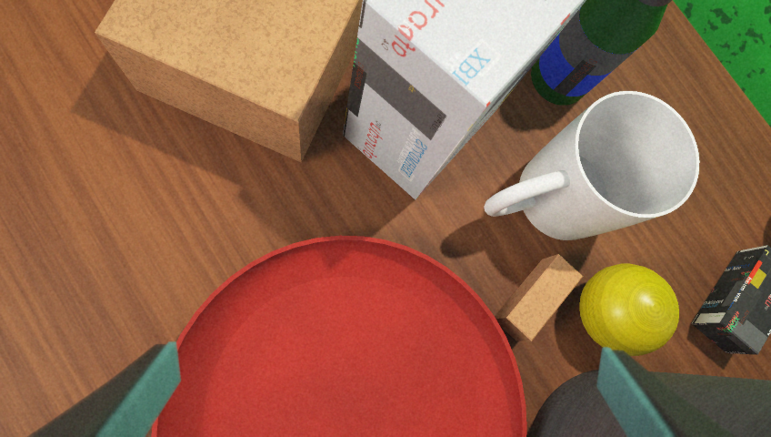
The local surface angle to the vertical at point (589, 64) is 0 degrees.
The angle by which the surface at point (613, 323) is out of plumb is 38 degrees.
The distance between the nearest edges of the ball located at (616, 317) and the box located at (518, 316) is 0.5 cm.
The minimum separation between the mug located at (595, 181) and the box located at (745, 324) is 8.8 cm.
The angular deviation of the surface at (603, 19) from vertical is 20 degrees.
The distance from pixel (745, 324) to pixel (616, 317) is 10.2 cm.
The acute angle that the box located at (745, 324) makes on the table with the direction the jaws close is 51 degrees.
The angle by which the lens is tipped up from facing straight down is 14 degrees.
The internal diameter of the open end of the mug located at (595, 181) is 6.9 cm.
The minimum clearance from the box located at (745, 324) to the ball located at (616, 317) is 3.5 cm.
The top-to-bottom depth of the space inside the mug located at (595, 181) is 8.7 cm.
